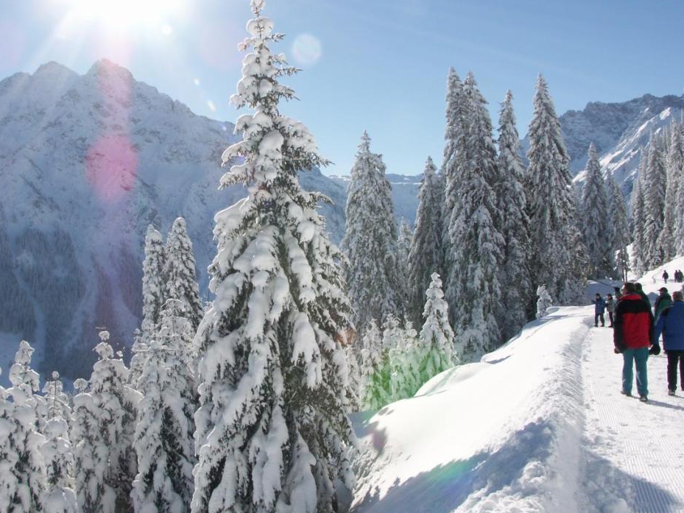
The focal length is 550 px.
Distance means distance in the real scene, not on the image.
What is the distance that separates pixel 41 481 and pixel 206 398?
31.7 feet

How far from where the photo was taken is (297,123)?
42.5ft

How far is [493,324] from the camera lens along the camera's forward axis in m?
30.7

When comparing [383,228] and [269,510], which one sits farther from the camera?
[383,228]

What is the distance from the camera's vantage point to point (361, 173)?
36872mm

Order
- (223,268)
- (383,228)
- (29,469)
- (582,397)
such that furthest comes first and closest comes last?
(383,228) → (29,469) → (223,268) → (582,397)

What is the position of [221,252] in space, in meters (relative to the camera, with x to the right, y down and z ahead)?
(-2.85, -0.09, 12.66)

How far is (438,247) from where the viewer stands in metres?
37.9

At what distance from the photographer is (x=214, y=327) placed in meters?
12.3

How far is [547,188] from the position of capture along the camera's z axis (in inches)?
1417

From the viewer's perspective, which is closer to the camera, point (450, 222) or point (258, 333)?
point (258, 333)

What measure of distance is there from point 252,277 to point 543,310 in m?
25.2

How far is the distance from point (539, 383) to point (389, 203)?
28233 millimetres

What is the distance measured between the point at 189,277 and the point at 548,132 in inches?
1001

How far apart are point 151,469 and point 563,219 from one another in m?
27.7

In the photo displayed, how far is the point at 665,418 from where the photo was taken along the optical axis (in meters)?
9.06

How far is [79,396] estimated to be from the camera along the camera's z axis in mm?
23468

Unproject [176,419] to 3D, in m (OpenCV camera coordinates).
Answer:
(-6.67, 6.54, 21.76)

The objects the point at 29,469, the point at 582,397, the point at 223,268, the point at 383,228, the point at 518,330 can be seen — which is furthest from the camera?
the point at 383,228

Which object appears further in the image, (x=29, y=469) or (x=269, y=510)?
(x=29, y=469)

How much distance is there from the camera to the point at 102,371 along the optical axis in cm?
2336

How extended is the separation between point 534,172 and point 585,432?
3082 centimetres

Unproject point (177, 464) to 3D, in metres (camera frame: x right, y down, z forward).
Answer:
(-6.76, 8.49, 22.33)
